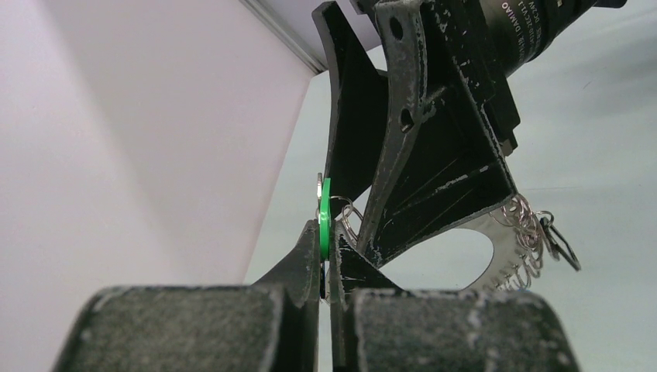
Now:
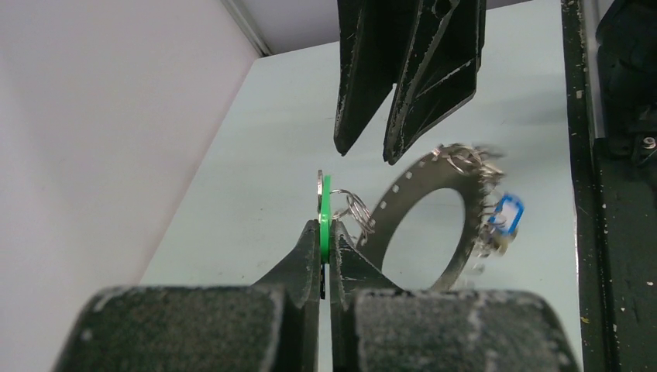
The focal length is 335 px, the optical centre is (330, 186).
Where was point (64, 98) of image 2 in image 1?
[156, 147]
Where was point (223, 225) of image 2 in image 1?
hidden
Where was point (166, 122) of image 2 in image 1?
[240, 152]
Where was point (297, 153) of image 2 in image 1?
hidden
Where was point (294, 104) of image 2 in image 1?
hidden
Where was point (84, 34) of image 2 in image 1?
[164, 89]
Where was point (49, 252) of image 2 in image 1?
[162, 280]
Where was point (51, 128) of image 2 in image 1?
[149, 174]
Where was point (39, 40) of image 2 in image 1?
[132, 103]
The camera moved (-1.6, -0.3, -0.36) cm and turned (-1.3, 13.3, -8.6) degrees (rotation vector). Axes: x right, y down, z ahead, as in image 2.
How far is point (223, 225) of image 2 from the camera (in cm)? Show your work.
Same point in image 1: hidden, so can't triangulate
Estimated depth ~ 63.1 cm
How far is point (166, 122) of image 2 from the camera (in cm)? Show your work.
Same point in image 1: (240, 152)
Lens distortion: small
Corrected for the turn = (240, 152) rotated by (1.3, -13.3, 8.6) degrees = (157, 120)
Parallax in x = 157 - 166 = -9 px, too small to triangulate
Estimated depth ~ 69.6 cm
